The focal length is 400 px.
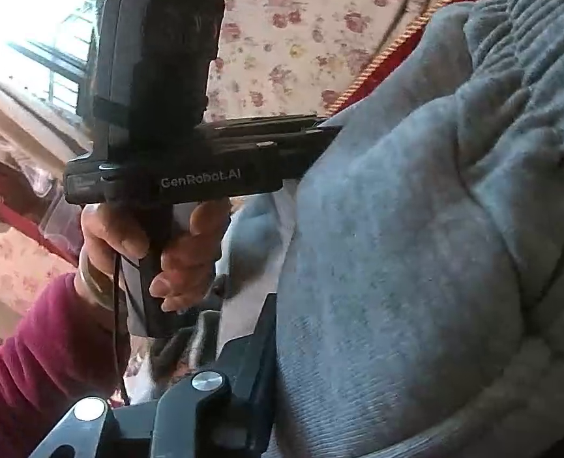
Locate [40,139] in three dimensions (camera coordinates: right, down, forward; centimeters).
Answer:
(-85.5, -28.7, 118.6)

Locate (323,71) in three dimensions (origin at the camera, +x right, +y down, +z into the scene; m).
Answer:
(0.050, -0.207, 0.497)

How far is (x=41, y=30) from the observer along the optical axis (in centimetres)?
130.0

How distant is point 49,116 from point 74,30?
0.39 m

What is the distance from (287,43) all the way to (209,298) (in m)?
0.37

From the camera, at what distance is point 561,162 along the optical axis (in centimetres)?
6.6

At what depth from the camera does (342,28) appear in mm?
445

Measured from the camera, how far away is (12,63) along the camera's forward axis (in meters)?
1.30

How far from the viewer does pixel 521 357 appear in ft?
0.21

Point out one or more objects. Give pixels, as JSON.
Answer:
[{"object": "pants", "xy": [478, 247]}]

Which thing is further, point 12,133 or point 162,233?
point 12,133

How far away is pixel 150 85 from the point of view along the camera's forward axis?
0.559 feet

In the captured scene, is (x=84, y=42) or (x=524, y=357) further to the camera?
(x=84, y=42)

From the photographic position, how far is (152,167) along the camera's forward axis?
0.15m

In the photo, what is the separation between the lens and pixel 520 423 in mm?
63

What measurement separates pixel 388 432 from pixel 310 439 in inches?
0.83

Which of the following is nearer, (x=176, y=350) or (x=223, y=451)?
(x=223, y=451)

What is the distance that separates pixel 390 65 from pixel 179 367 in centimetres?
38.5
